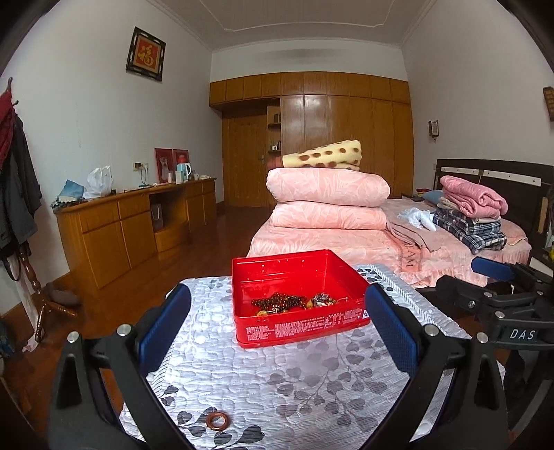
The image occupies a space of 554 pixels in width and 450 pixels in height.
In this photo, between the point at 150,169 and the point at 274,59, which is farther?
the point at 274,59

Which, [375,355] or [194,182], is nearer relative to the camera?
[375,355]

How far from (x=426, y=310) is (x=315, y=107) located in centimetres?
353.6

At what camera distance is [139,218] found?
150.4 cm

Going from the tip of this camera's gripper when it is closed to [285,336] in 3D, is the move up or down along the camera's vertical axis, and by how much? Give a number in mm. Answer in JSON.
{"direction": "down", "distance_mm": 137}

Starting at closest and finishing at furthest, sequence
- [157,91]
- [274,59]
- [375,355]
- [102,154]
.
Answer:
[375,355] < [102,154] < [157,91] < [274,59]

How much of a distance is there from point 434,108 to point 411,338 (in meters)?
3.456

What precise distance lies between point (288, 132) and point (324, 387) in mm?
3570

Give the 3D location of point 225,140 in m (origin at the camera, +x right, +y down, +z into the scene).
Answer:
(-1.089, -1.790, 4.027)

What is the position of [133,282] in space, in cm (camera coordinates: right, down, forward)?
(-108.0, 40.8, 128.6)

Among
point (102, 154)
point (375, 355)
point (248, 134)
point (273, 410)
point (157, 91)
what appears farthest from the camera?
point (248, 134)

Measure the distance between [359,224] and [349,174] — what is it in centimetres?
26.8

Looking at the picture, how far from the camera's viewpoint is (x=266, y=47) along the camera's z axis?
291.8 centimetres

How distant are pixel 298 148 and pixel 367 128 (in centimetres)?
124.8

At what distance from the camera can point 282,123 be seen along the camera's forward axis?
3.276 m

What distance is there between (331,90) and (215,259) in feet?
10.459

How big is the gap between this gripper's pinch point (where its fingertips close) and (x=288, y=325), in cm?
20.6

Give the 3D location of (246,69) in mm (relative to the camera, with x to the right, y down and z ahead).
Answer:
(-600, -2911, 3091)

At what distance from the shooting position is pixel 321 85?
2982mm

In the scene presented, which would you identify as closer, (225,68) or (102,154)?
(102,154)

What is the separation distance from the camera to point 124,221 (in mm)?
1331

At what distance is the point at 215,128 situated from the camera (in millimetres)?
3737

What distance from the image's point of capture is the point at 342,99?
2.993 m

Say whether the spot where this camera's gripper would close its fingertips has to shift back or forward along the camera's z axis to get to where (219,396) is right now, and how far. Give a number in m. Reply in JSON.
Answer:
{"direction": "forward", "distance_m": 0.075}

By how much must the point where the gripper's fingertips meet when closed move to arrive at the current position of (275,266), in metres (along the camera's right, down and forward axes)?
(-0.008, 0.059, 0.387)

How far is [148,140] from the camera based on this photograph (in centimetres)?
202.6

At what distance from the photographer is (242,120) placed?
12.658 ft
